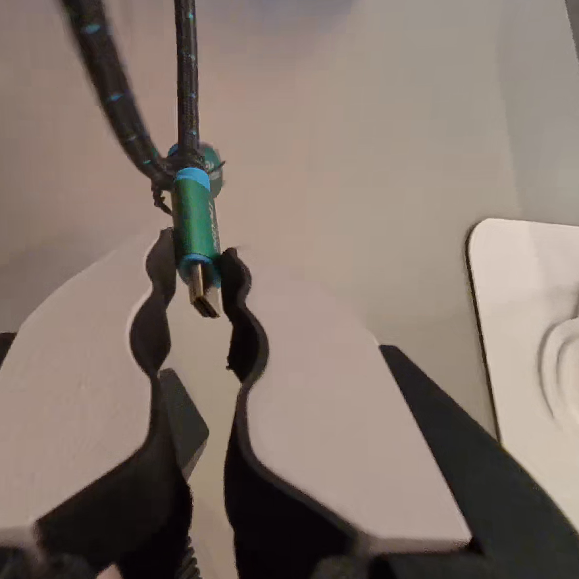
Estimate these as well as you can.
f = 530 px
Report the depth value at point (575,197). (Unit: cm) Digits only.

45.6

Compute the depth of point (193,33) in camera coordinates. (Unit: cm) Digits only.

15.0

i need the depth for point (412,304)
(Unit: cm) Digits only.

34.2

